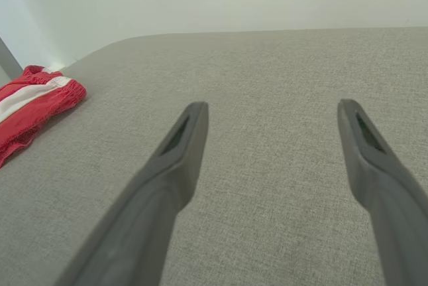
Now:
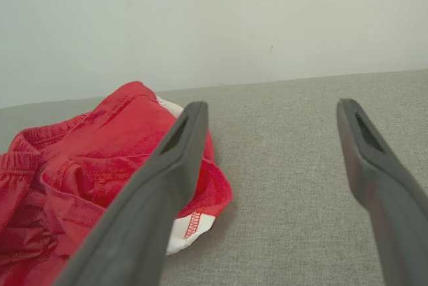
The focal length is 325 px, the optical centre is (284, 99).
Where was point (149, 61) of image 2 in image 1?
out of view
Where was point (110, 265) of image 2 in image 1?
on the gripper
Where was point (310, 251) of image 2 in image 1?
out of view
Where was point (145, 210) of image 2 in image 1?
on the gripper
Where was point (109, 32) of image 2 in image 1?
out of view
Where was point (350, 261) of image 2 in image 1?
out of view
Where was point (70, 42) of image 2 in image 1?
out of view
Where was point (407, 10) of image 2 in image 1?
out of view
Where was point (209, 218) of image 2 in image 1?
hidden
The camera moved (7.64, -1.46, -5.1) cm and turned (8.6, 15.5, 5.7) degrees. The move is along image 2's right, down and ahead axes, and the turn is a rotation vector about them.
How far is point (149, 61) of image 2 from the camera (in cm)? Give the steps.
Same point in image 1: out of view, so can't triangulate
Depth by eye ≈ 68.4 cm
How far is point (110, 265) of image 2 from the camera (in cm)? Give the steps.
Same point in image 1: it moves with the camera, so can't triangulate
Depth by eye ≈ 5.7 cm
